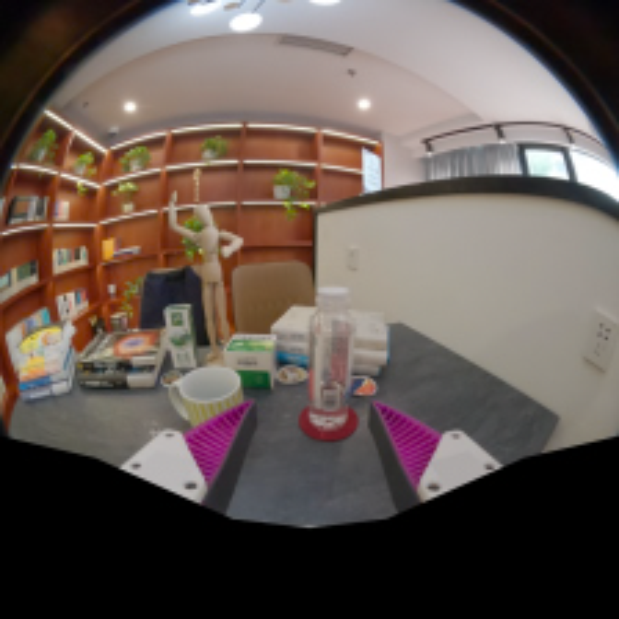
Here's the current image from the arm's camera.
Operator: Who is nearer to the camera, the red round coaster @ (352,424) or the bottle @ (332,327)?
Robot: The bottle is closest.
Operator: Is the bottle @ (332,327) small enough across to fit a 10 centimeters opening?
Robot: yes
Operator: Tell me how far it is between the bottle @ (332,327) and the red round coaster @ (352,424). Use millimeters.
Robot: Roughly 154 millimeters in a straight line.
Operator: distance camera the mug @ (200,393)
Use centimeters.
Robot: 27.6 centimeters or so.
